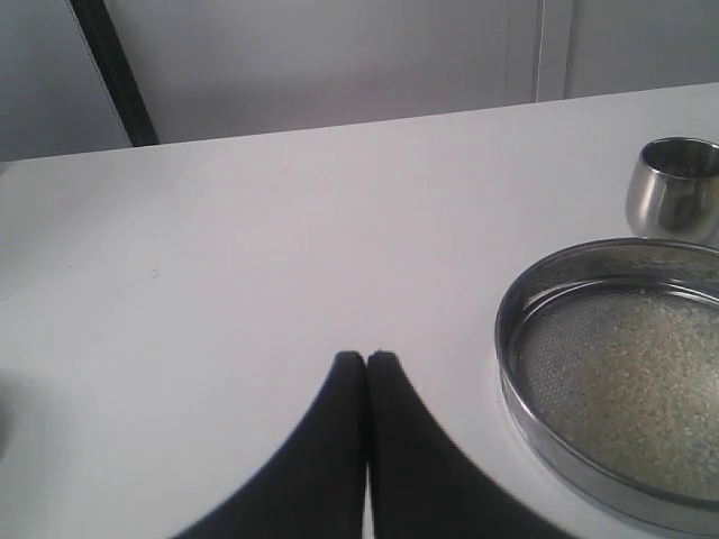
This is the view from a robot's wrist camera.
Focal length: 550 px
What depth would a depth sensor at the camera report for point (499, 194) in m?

0.577

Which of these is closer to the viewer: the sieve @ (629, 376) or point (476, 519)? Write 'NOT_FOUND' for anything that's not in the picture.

point (476, 519)

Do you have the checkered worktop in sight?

No

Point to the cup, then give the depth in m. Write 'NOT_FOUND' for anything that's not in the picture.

(674, 186), 0.424 metres

